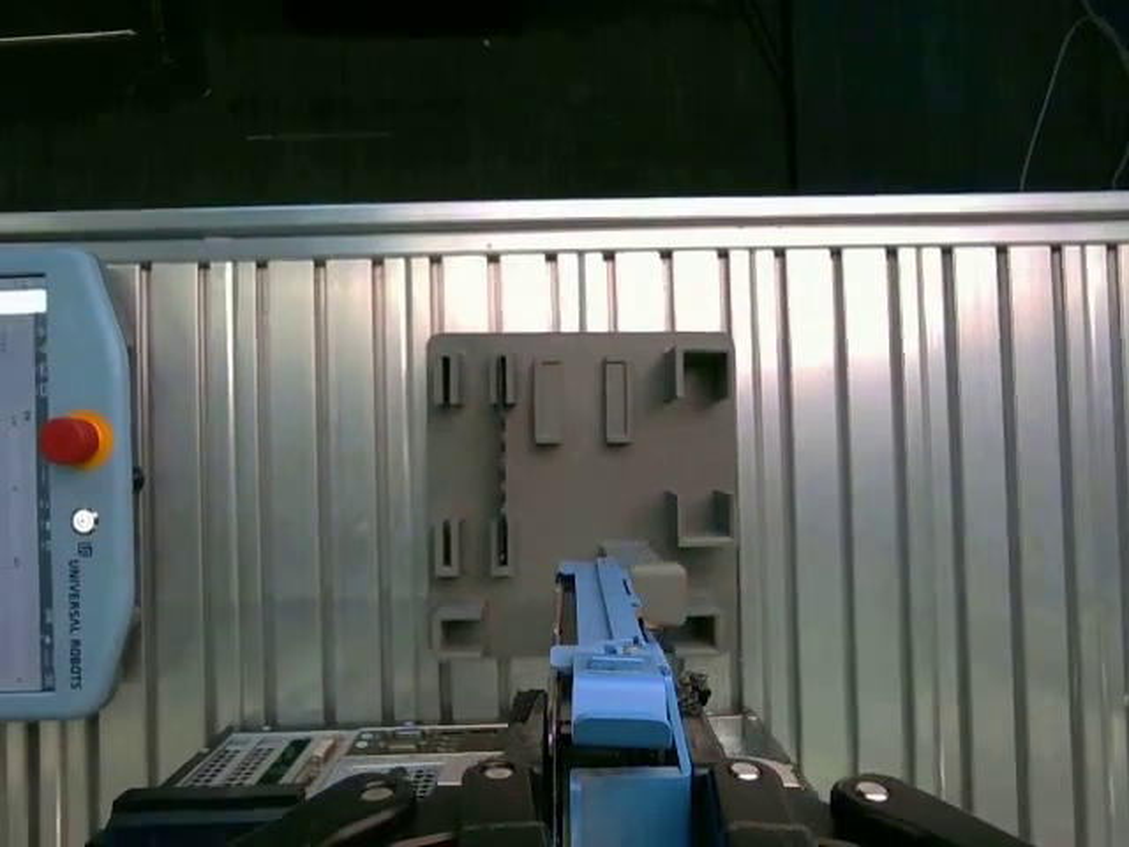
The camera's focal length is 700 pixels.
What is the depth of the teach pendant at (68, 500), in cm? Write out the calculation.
Actual span ~ 28.9 cm
Endpoints: (68, 249), (68, 719)
Apparent span = 719 - 249 = 470 px
Depth = focal length * actual span / apparent span = 700 * 28.9 / 470 = 43.0 cm
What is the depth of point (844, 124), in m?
1.321
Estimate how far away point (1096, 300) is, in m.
0.489
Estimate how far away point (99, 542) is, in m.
0.424
